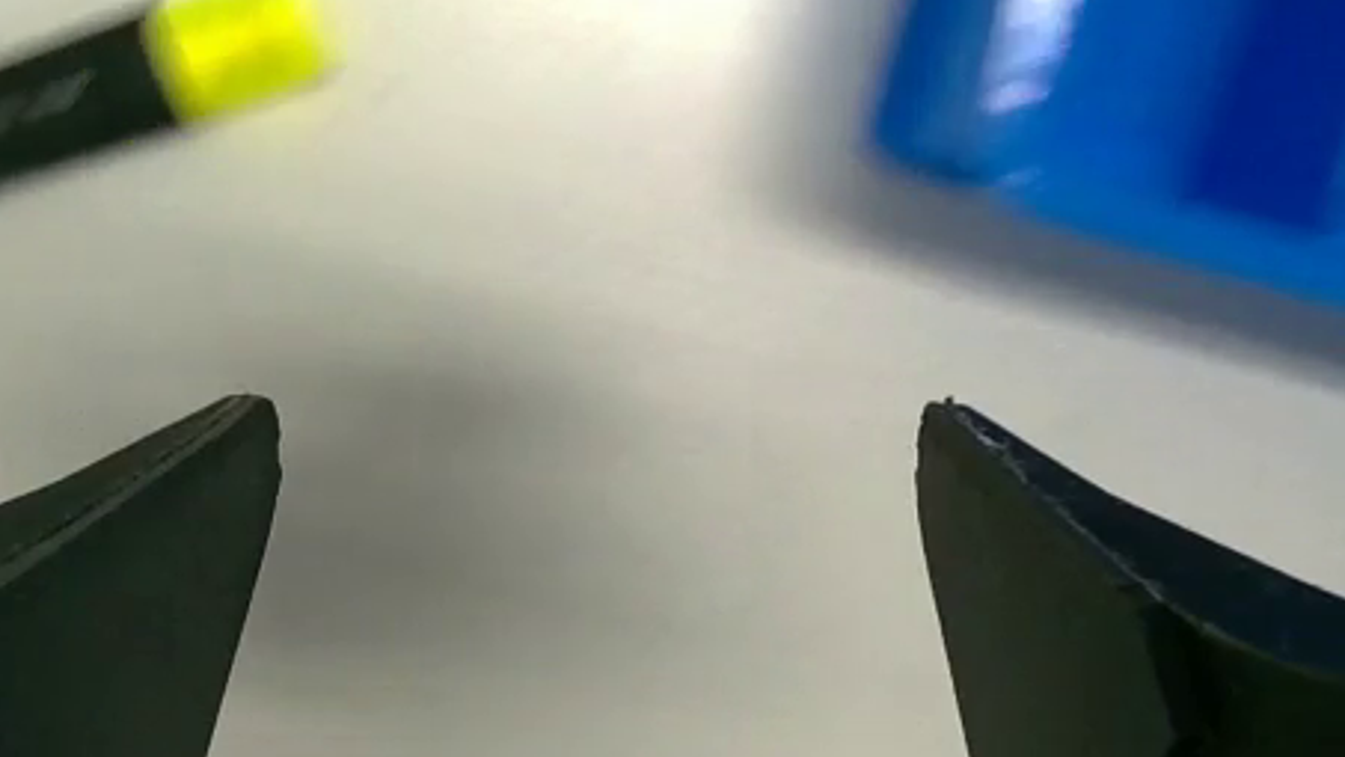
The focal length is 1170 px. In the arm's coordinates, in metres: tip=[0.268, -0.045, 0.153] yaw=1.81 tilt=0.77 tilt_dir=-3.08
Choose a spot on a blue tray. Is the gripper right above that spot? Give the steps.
Blue tray: at (1200, 51)
Going straight down, the gripper lands at: (519, 286)
Error right in the image ≈ 0.173 m
Error up in the image ≈ 0.058 m
Image right, in the arm's axes = (cos(yaw), sin(yaw)) = (cos(1.81), sin(1.81)) = (-0.237, 0.972)
Image up, in the arm's axes = (-sin(yaw), cos(yaw)) = (-0.972, -0.237)
Move = error right · image right + error up · image up = 0.173 · (-0.237, 0.972) + 0.058 · (-0.972, -0.237) = (-0.097, 0.154) m
Target = tip + move = (0.268, -0.045) + (-0.097, 0.154) = (0.171, 0.109) m
Distance to move = √((-0.097)² + 0.154²) = 0.182 m
Lined up (within 0.02 m)? 0.182 ≥ 0.02, so no
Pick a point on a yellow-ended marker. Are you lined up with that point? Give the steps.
Yellow-ended marker: at (191, 57)
Going straight down, the gripper lands at: (519, 286)
Error right in the image ≈ -0.072 m
Error up in the image ≈ 0.054 m
Image right, in the arm's axes = (cos(yaw), sin(yaw)) = (cos(1.81), sin(1.81)) = (-0.237, 0.972)
Image up, in the arm's axes = (-sin(yaw), cos(yaw)) = (-0.972, -0.237)
Move = error right · image right + error up · image up = -0.072 · (-0.237, 0.972) + 0.054 · (-0.972, -0.237) = (-0.035, -0.083) m
Target = tip + move = (0.268, -0.045) + (-0.035, -0.083) = (0.233, -0.128) m
Distance to move = √((-0.035)² + (-0.083)²) = 0.090 m
Lined up (within 0.02 m)? 0.090 ≥ 0.02, so no
